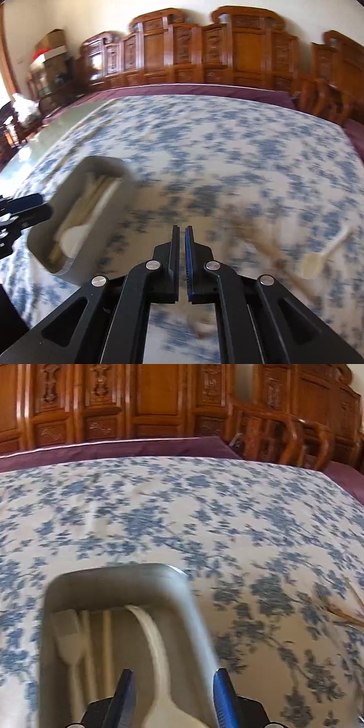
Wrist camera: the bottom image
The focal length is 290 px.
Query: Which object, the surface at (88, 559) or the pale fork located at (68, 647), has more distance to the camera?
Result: The surface at (88, 559) sits farther back.
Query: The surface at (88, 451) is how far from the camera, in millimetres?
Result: The depth is 1028 millimetres.
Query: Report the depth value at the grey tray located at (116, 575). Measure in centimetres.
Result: It's 24.8 centimetres away.
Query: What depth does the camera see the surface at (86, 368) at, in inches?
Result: It's 40.5 inches away.
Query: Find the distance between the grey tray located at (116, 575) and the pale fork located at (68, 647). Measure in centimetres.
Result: That's roughly 7.7 centimetres.
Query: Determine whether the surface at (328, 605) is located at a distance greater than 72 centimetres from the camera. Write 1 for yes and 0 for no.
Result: 0
